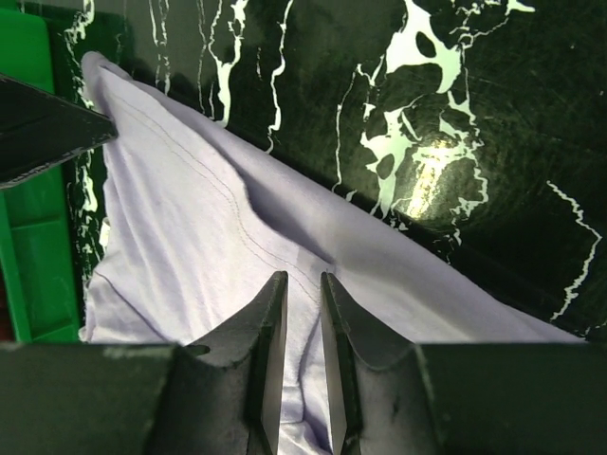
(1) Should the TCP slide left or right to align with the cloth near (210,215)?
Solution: Easy: left.
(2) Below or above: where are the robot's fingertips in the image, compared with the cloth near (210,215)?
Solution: The robot's fingertips appear below the cloth near (210,215) in the image.
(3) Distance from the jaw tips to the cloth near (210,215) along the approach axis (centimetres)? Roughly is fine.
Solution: The cloth near (210,215): 5 cm.
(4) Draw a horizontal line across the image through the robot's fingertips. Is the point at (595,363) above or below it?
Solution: The point at (595,363) appears below the robot's fingertips in the image.
